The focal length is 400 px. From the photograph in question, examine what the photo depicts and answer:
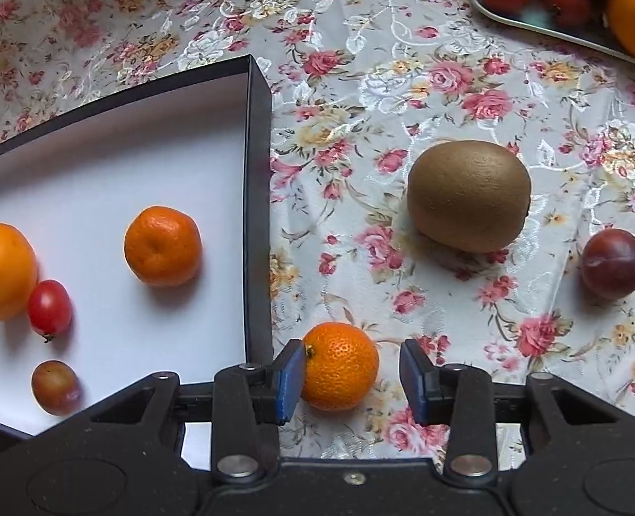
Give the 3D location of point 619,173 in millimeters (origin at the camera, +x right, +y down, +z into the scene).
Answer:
(174, -50, 177)

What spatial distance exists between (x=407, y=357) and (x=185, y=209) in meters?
0.156

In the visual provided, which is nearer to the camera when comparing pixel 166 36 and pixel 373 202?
pixel 373 202

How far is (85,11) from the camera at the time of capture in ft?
0.921

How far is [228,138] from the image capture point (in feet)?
0.739

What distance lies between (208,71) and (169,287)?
0.121 metres

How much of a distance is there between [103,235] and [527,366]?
26.0 centimetres

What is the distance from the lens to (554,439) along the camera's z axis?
5.9 centimetres

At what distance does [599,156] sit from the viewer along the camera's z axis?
180 millimetres

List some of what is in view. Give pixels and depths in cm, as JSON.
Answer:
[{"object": "kiwi", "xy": [469, 196], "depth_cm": 15.3}, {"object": "dark box", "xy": [258, 208], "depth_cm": 18.9}, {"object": "small mandarin", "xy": [339, 367], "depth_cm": 14.8}, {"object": "cherry tomato", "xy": [50, 307], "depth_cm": 20.7}, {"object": "small plum", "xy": [55, 387], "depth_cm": 19.2}]

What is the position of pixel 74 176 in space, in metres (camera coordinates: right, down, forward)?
(-0.183, -0.059, 0.251)

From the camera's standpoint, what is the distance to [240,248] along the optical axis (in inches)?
8.25

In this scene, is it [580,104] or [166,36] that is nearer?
[580,104]

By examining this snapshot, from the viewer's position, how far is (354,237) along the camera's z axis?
201 mm

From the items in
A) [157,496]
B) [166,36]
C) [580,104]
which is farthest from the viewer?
[166,36]

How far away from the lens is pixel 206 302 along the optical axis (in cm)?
20.8

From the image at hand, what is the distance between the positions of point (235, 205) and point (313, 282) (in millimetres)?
62

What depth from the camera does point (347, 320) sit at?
0.191 m
